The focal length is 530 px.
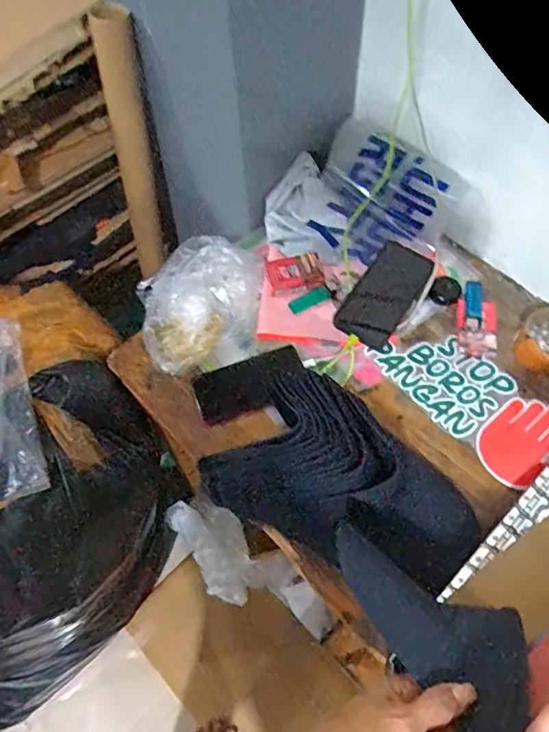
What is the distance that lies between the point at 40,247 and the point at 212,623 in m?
0.945

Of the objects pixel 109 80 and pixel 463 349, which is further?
pixel 109 80

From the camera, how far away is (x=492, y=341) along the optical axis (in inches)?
29.80

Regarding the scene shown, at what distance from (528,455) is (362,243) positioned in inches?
15.89

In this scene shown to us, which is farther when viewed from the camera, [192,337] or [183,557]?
[183,557]

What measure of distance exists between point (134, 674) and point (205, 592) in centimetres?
32.8

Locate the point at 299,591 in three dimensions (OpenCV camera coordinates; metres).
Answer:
(0.058, 0.526, 1.240)

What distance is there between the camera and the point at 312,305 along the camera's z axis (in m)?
0.809

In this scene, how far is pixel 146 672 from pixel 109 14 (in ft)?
4.751

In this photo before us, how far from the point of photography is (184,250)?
0.764m

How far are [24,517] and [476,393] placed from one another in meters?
0.619

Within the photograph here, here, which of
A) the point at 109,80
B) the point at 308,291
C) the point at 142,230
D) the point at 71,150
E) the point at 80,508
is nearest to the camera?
the point at 80,508

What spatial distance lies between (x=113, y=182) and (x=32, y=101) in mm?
295

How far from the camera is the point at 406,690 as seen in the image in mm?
379

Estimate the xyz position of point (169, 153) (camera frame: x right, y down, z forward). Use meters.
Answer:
(-0.203, -0.411, 1.028)

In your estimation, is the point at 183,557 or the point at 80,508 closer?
the point at 80,508

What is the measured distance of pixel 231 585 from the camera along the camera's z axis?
1.250 meters

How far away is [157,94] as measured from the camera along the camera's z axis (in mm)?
916

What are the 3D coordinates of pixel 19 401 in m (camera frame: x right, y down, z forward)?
(-0.324, 0.046, 0.676)

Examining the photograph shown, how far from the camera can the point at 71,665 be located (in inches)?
43.19

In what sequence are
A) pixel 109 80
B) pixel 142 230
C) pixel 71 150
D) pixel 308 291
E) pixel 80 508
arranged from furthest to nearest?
pixel 142 230
pixel 71 150
pixel 109 80
pixel 308 291
pixel 80 508

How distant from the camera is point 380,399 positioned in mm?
724

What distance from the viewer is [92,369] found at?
72.7 cm
